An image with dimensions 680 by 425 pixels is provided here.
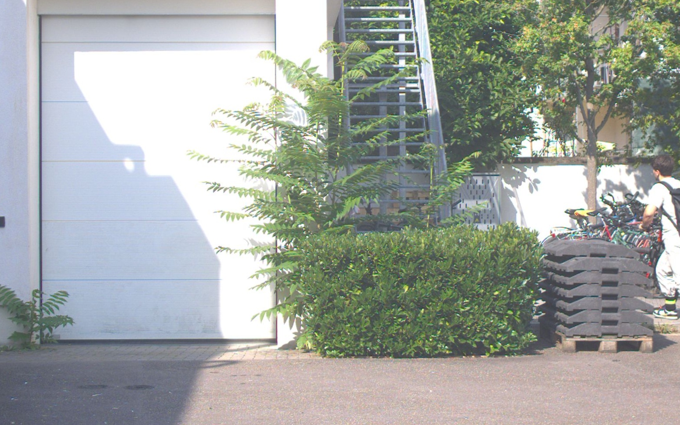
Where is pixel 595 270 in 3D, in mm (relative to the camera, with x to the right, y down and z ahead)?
(2264, 512, 13367)

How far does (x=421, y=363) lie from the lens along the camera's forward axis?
12672mm

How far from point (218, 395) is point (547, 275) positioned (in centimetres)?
371

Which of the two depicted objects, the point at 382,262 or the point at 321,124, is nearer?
the point at 382,262

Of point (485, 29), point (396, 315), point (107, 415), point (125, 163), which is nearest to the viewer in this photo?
point (107, 415)

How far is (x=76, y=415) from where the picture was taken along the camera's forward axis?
9.75 meters

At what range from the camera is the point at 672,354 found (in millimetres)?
13461

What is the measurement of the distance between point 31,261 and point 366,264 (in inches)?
147

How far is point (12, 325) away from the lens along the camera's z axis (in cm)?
1485

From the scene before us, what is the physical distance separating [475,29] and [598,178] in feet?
11.1

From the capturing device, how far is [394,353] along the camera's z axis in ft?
42.7

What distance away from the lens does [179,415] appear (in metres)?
9.74

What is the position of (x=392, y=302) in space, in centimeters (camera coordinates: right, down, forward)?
(44, 76, 1281)

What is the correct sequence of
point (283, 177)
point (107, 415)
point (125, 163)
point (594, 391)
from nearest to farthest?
point (107, 415) → point (594, 391) → point (283, 177) → point (125, 163)

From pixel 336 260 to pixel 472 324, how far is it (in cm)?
129

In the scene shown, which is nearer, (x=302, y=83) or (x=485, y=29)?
(x=302, y=83)

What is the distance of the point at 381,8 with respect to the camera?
882 inches

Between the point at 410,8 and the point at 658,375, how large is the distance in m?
11.1

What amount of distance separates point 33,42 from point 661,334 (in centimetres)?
662

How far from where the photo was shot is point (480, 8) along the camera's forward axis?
25839mm

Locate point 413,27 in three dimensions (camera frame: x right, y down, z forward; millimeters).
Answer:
(1269, -3178, 26057)

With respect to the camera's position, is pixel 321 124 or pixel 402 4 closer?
pixel 321 124

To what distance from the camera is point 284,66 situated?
15.6m
